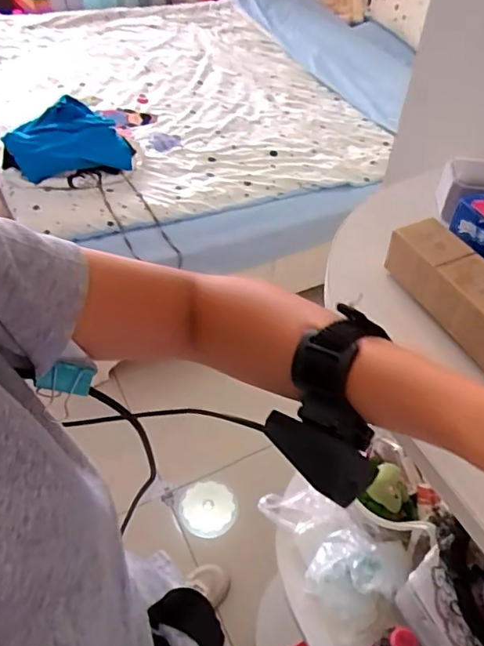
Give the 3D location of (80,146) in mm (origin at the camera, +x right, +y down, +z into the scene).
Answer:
(-463, -506, 1535)

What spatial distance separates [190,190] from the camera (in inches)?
61.95

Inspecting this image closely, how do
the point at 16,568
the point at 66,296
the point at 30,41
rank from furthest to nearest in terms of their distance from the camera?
the point at 30,41, the point at 66,296, the point at 16,568

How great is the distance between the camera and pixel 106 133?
1.58 m

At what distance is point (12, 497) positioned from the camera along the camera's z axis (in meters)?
0.24

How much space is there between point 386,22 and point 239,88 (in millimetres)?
827

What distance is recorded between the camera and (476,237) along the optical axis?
0.41 metres

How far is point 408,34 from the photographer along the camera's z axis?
234.0cm

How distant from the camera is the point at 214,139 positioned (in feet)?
5.99

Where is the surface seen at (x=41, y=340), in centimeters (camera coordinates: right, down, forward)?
(-11.0, 1.0, 29.6)

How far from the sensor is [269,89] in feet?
7.01

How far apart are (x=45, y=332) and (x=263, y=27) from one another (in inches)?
106.23

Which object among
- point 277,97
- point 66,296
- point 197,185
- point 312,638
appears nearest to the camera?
point 66,296

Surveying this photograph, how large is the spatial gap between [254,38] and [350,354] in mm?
2588

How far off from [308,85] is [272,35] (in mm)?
580

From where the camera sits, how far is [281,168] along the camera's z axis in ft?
5.53

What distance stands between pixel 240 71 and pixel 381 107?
0.61 meters

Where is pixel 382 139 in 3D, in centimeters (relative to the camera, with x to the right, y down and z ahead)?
(49.0, -64.0, 185.0)

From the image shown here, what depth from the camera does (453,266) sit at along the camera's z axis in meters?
0.38

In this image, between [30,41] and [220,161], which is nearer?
[220,161]

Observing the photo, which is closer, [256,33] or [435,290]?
[435,290]

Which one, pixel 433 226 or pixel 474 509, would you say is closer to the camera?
pixel 474 509

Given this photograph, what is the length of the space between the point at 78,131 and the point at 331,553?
1323mm
